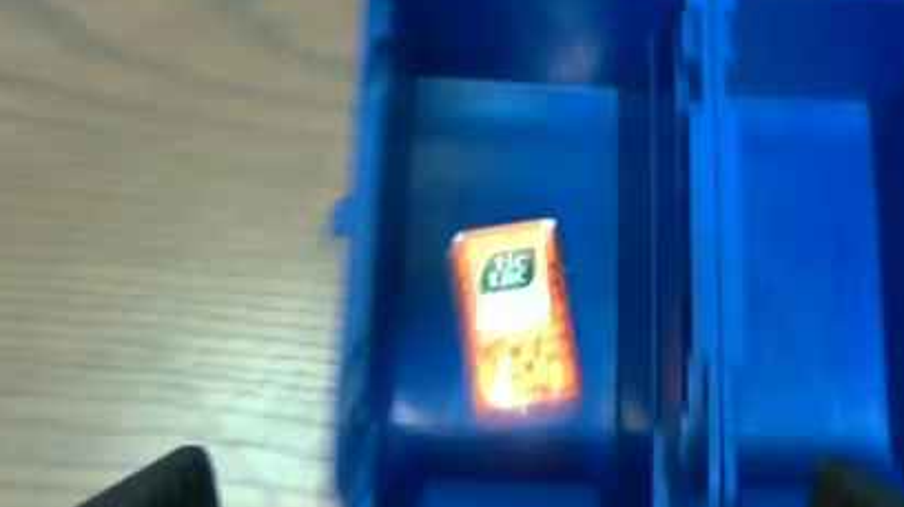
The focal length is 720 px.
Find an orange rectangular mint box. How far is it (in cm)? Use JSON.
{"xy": [508, 277], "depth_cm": 25.6}
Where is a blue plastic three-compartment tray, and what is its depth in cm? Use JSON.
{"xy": [869, 173], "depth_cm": 28.0}
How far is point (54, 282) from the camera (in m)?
0.26
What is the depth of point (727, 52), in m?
0.21
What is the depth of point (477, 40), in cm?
25.5
